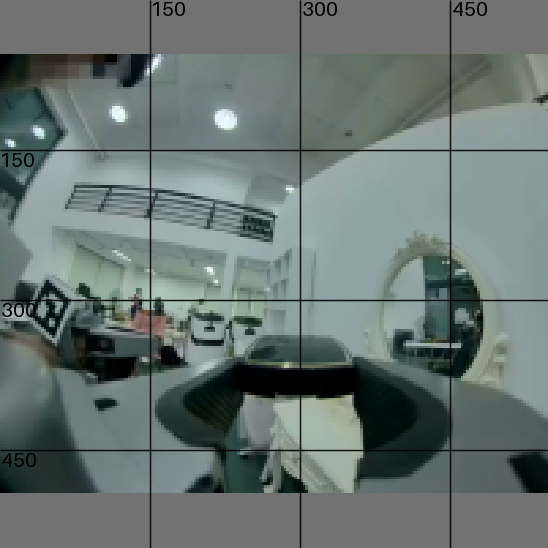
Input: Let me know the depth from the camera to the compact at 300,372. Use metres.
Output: About 0.08 meters.
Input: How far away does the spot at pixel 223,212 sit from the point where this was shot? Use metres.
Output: About 3.83 meters.
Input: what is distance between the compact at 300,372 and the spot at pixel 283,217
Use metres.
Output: About 3.50 meters.
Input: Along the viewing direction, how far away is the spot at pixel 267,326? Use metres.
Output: About 2.03 meters.
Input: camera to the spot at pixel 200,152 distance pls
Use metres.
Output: About 3.76 meters.
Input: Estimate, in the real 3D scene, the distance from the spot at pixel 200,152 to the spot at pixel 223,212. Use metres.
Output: About 1.99 meters.
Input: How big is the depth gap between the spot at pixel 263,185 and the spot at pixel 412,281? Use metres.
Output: About 4.15 meters.
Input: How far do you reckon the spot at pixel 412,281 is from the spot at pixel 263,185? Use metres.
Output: About 5.08 meters.
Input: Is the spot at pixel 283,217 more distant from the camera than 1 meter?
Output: Yes.
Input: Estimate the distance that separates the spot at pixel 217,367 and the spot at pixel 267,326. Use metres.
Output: About 2.04 meters.
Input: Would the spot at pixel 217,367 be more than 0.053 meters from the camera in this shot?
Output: Yes.
